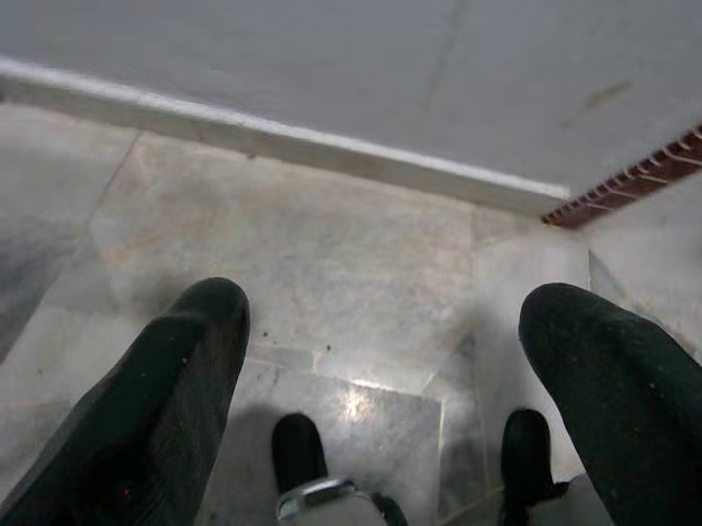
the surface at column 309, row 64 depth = 54.4 cm
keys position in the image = not found
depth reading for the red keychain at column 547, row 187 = red keychain not found
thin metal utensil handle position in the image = can't see any thin metal utensil handle
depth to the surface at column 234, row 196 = 72.9 cm
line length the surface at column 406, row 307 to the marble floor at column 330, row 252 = 14.8 cm
